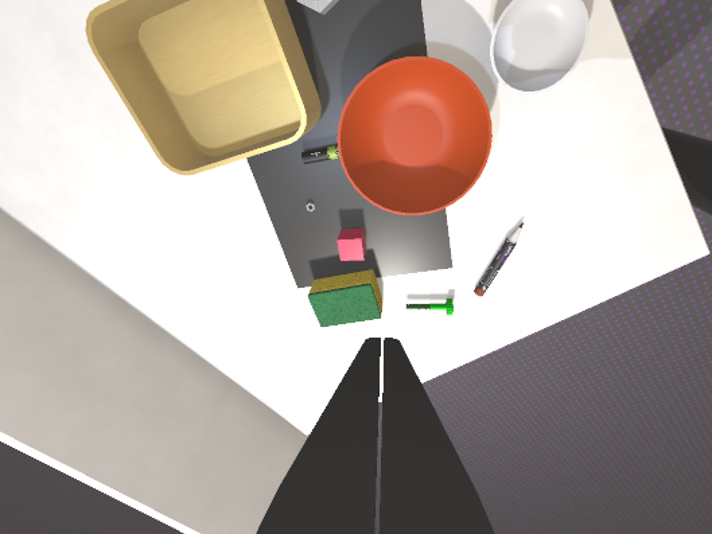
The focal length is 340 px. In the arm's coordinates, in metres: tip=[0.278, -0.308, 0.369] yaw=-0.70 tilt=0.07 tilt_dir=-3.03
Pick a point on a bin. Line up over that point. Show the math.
Bin: pixel (207, 63)
Going straight down, the gripper lands at: (400, 147)
Error right in the picture ≈ -0.207 m
Error up in the picture ≈ 0.080 m
Picture right, in the arm's axes = (cos(yaw), sin(yaw)) = (cos(-0.70), sin(-0.70)) = (0.765, -0.644)
Picture up, in the arm's axes = (-sin(yaw), cos(yaw)) = (0.644, 0.765)
Move = error right × picture right + error up × picture up = -0.207 × (0.765, -0.644) + 0.080 × (0.644, 0.765) = (-0.107, 0.195) m
Goal = tip + move = (0.278, -0.308) + (-0.107, 0.195) = (0.171, -0.113) m
Distance to move = √((-0.107)² + 0.195²) = 0.222 m
Lined up before moving (within 0.02 m)? 0.222 ≥ 0.02, so no
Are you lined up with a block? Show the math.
Block: pixel (351, 244)
Going straight down, the gripper lands at: (400, 147)
Error right in the picture ≈ -0.055 m
Error up in the picture ≈ -0.113 m
Picture right, in the arm's axes = (cos(yaw), sin(yaw)) = (cos(-0.70), sin(-0.70)) = (0.765, -0.644)
Picture up, in the arm's axes = (-sin(yaw), cos(yaw)) = (0.644, 0.765)
Move = error right × picture right + error up × picture up = -0.055 × (0.765, -0.644) + (-0.113) × (0.644, 0.765) = (-0.115, -0.051) m
Goal = tip + move = (0.278, -0.308) + (-0.115, -0.051) = (0.163, -0.359) m
Distance to move = √((-0.115)² + (-0.051)²) = 0.126 m
Lined up (within 0.02 m)? 0.126 ≥ 0.02, so no
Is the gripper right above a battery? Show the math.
Battery: pixel (321, 155)
Going straight down, the gripper lands at: (400, 147)
Error right in the picture ≈ -0.091 m
Error up in the picture ≈ -0.009 m
Picture right, in the arm's axes = (cos(yaw), sin(yaw)) = (cos(-0.70), sin(-0.70)) = (0.765, -0.644)
Picture up, in the arm's axes = (-sin(yaw), cos(yaw)) = (0.644, 0.765)
Move = error right × picture right + error up × picture up = -0.091 × (0.765, -0.644) + (-0.009) × (0.644, 0.765) = (-0.075, 0.052) m
Goal = tip + move = (0.278, -0.308) + (-0.075, 0.052) = (0.203, -0.256) m
Distance to move = √((-0.075)² + 0.052²) = 0.091 m
Lined up (within 0.02 m)? 0.091 ≥ 0.02, so no
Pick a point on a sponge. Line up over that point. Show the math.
Sponge: pixel (346, 299)
Going straight down, the gripper lands at: (400, 147)
Error right in the picture ≈ -0.063 m
Error up in the picture ≈ -0.192 m
Picture right, in the arm's axes = (cos(yaw), sin(yaw)) = (cos(-0.70), sin(-0.70)) = (0.765, -0.644)
Picture up, in the arm's axes = (-sin(yaw), cos(yaw)) = (0.644, 0.765)
Move = error right × picture right + error up × picture up = -0.063 × (0.765, -0.644) + (-0.192) × (0.644, 0.765) = (-0.172, -0.106) m
Goal = tip + move = (0.278, -0.308) + (-0.172, -0.106) = (0.106, -0.414) m
Distance to move = √((-0.172)² + (-0.106)²) = 0.202 m
Lined up before moving (within 0.02 m)? 0.202 ≥ 0.02, so no
